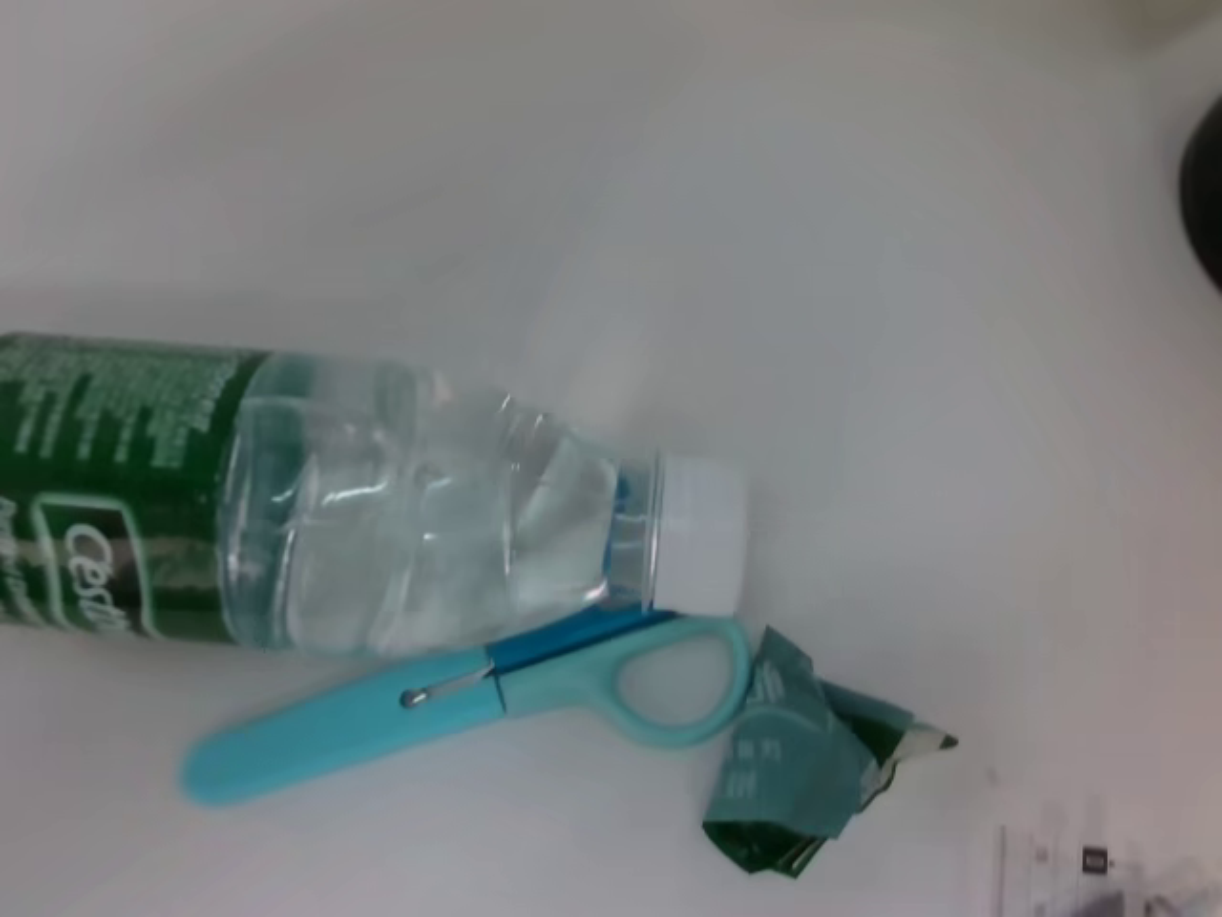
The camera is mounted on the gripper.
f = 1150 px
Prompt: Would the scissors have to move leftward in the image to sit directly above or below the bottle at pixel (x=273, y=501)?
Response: yes

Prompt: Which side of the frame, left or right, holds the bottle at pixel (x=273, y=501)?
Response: left

